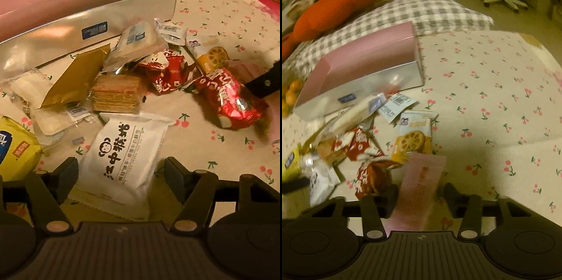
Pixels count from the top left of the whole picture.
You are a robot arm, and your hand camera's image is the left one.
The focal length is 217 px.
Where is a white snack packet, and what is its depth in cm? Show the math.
Location: (123, 159)
Endpoints: (88, 152), (154, 170)
Apparent size = √((154 - 88)² + (170 - 152)²) = 68 px
True size ≈ 5.0 cm
Distance = focal length · true size / apparent size = 217 · 5.0 / 68 = 16.0 cm
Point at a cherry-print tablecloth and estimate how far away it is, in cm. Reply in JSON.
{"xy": [225, 2], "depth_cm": 34.9}
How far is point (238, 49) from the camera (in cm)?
25.1
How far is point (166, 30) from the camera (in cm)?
24.6
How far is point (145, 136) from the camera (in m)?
0.158
